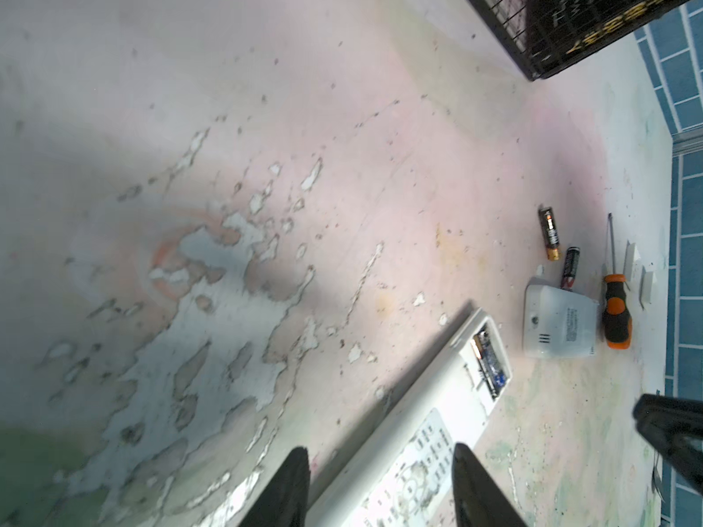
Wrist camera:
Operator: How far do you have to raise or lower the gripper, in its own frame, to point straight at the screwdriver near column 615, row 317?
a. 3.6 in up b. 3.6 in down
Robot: b
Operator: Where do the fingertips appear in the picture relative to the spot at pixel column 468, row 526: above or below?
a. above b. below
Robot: a
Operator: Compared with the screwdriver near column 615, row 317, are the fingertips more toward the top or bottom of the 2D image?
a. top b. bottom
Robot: b
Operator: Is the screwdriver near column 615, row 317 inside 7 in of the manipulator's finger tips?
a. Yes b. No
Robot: b
